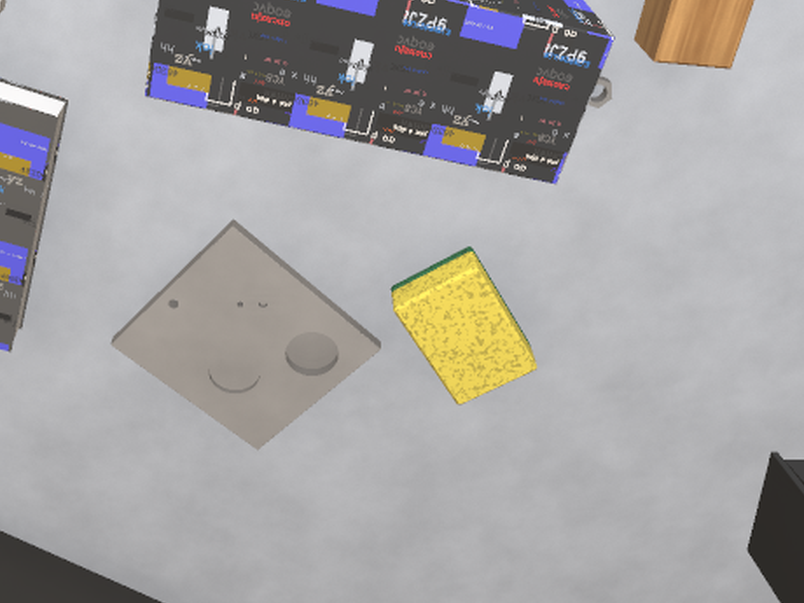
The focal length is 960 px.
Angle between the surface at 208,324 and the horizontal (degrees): 0
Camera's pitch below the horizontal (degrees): 58
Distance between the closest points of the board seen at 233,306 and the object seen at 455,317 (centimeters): 2.7
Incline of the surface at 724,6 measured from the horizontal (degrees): 0
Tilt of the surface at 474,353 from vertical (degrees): 90
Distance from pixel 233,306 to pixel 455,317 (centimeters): 14.8
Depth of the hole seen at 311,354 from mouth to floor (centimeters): 0.8
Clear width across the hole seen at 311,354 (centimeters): 3.7
